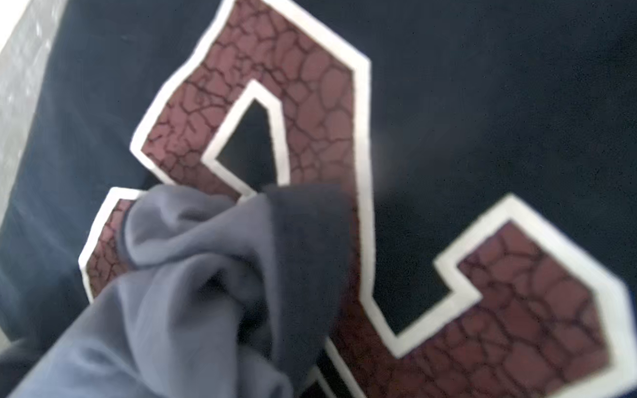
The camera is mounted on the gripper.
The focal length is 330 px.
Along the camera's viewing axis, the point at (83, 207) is 13.0 cm out.
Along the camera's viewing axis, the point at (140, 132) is 11.3 cm out.
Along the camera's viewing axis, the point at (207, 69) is 10.2 cm out.
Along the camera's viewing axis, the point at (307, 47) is 9.3 cm out.
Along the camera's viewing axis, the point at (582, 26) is 7.6 cm out.
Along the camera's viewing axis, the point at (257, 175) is 10.4 cm out.
